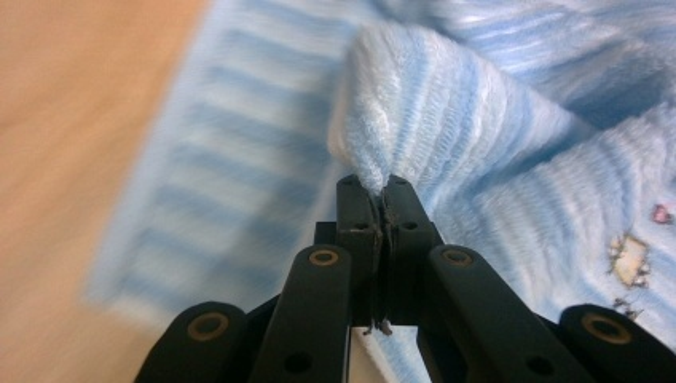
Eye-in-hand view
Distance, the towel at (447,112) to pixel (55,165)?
16.2 cm.
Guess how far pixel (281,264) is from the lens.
14.3 cm.
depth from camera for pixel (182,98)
15.1 cm.
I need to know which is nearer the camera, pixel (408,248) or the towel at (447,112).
Pixel (408,248).
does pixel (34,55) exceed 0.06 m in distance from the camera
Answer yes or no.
Yes.
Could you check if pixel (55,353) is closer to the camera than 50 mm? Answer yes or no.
No.
